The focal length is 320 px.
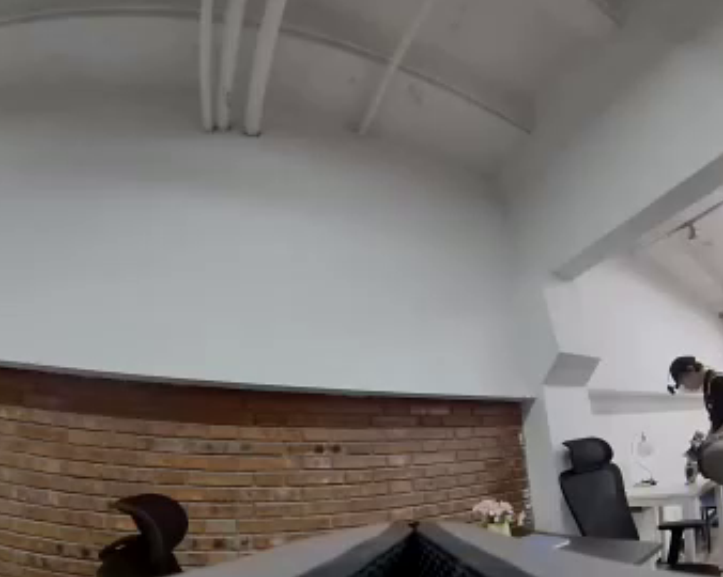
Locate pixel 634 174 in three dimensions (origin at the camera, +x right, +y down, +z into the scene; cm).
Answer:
(133.1, -65.4, 129.4)

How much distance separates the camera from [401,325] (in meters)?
1.463

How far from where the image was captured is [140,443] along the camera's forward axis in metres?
1.010

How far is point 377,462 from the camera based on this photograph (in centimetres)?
123.7

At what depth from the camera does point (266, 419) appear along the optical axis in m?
1.204

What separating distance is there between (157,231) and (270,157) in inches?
28.30

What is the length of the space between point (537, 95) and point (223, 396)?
267.2 cm

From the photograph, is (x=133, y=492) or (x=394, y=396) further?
(x=394, y=396)

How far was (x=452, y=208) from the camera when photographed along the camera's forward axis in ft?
6.729

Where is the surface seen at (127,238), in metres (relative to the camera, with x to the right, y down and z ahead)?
(-0.977, -0.241, 1.259)

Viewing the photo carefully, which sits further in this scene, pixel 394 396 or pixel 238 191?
pixel 238 191

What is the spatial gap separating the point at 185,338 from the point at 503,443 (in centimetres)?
158.0

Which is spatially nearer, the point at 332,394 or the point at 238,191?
the point at 332,394

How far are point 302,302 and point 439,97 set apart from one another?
5.187 feet

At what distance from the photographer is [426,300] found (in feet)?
5.222

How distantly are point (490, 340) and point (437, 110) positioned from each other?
5.016 ft

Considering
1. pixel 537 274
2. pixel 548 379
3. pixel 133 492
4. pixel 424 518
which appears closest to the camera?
pixel 133 492

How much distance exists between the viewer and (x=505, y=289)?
1.853m

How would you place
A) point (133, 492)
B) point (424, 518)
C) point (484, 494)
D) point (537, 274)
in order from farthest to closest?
point (537, 274) > point (484, 494) > point (424, 518) > point (133, 492)

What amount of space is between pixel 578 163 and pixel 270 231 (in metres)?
1.757

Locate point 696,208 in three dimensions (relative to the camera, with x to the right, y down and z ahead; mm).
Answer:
(3169, -986, 2199)

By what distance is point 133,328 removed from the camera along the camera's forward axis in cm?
109.6

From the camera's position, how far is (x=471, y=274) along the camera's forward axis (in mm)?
1805
